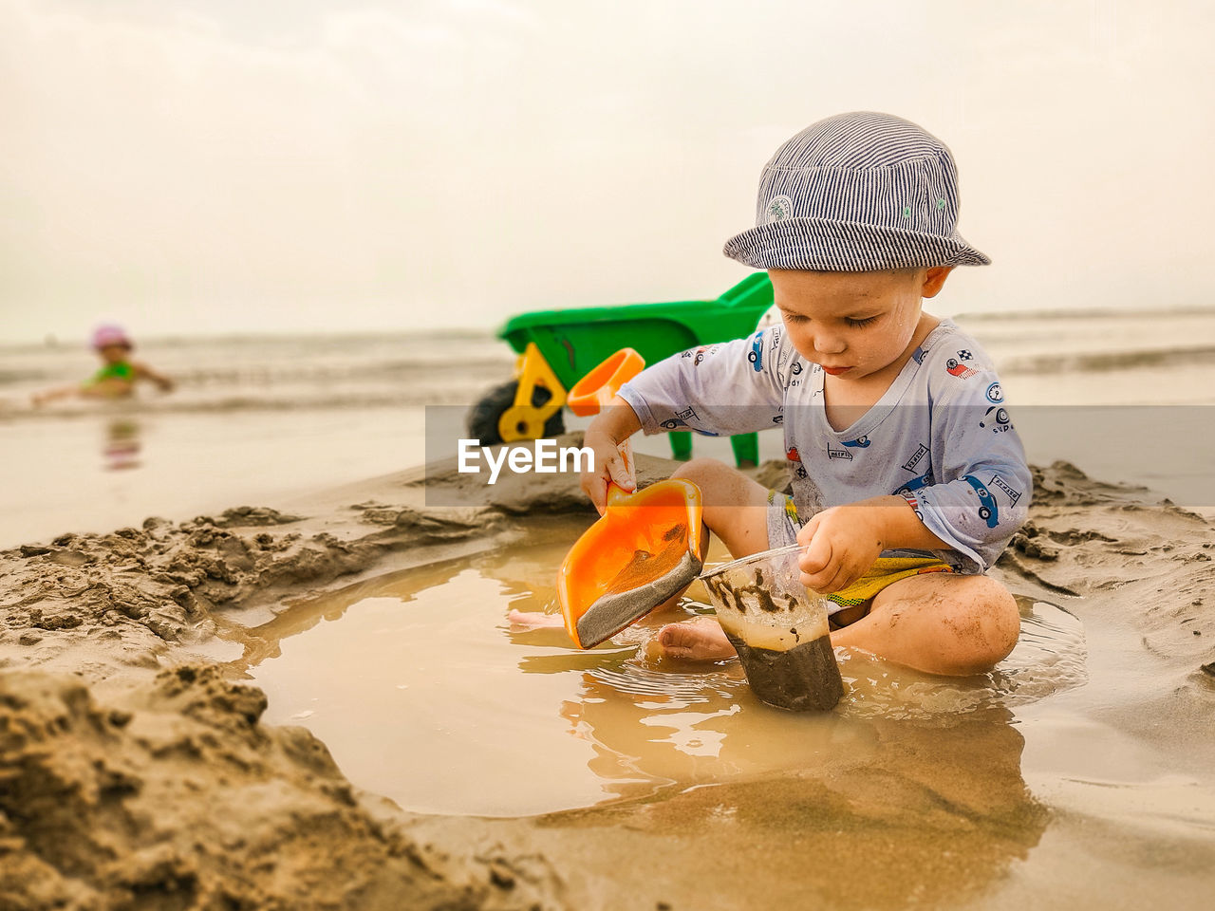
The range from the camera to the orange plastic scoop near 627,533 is 1.56 meters.
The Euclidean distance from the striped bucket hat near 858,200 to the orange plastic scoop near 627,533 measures 0.46 meters.
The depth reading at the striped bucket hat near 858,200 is 1.28 meters.
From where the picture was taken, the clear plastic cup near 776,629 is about 1.26 meters away.
